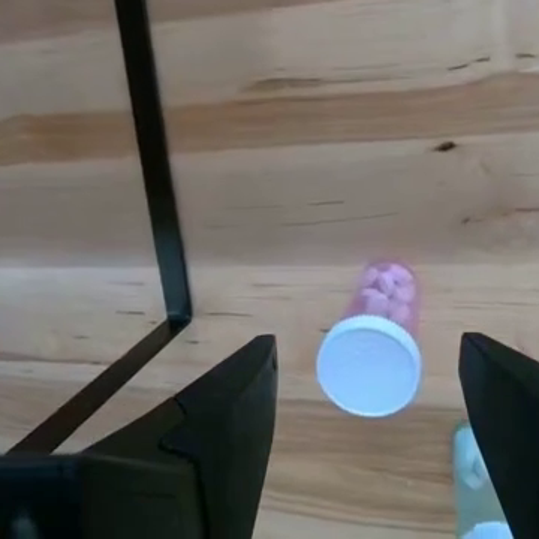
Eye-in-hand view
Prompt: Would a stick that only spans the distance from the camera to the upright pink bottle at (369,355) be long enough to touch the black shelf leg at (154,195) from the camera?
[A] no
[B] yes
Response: A

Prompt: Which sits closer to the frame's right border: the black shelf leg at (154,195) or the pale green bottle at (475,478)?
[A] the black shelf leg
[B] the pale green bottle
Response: B

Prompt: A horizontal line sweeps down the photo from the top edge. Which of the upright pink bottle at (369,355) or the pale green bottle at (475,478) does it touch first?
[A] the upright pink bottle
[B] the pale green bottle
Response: A

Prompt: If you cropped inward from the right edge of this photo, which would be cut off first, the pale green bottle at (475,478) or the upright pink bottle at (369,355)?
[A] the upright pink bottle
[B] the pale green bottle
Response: B

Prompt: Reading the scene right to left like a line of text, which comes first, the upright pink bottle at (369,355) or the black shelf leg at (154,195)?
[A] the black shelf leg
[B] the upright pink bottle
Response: B

